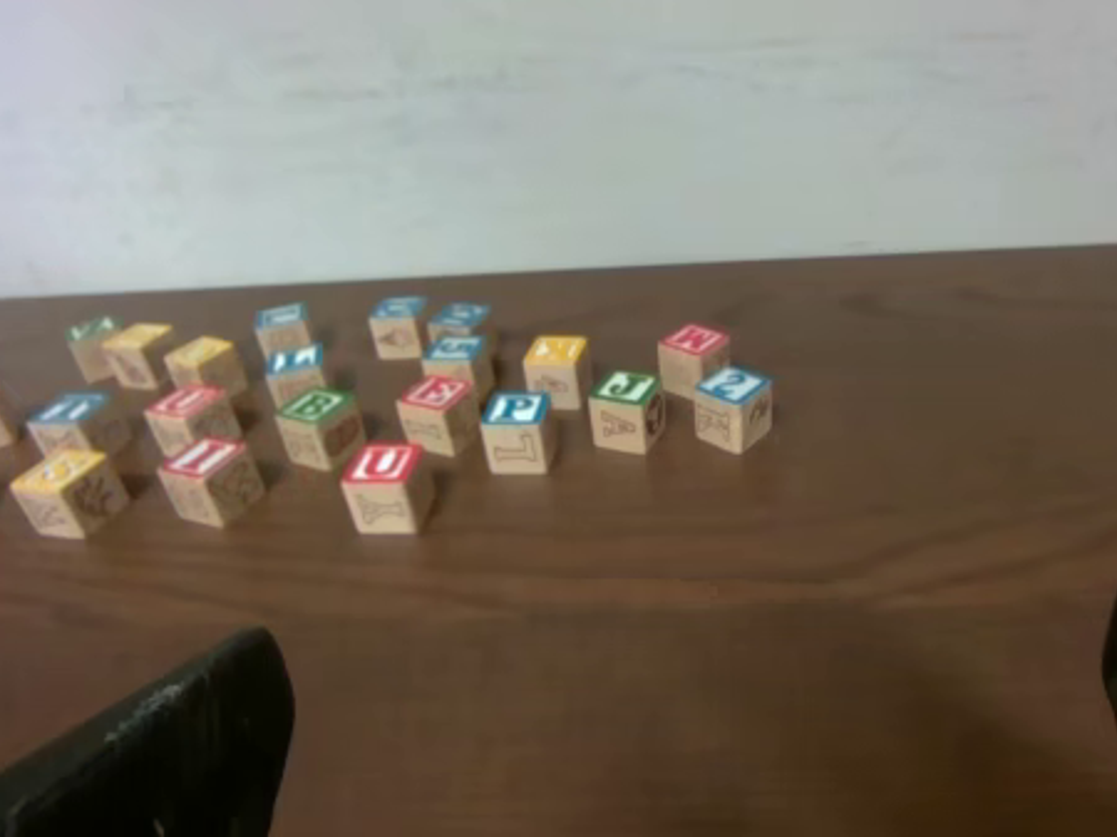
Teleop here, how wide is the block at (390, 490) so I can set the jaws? 3.9 centimeters.
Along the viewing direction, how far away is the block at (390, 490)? 36.0 centimeters.
